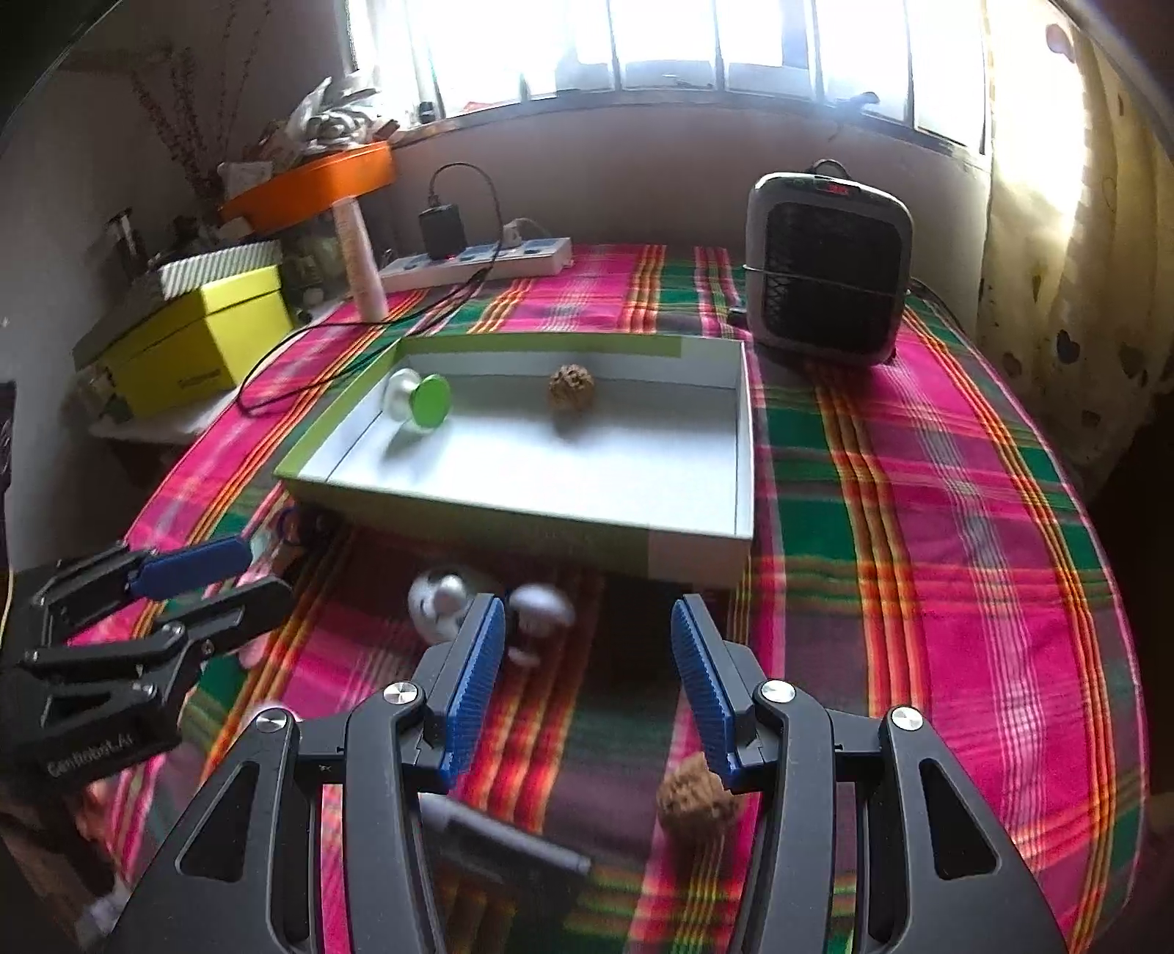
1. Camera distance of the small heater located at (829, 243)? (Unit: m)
0.225 meters
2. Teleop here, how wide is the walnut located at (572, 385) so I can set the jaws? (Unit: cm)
2.6 centimeters
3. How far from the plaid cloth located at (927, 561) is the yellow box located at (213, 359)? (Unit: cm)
64.1 centimeters
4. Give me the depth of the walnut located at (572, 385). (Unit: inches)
9.9 inches
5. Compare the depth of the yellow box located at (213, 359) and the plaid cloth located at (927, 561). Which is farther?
the yellow box
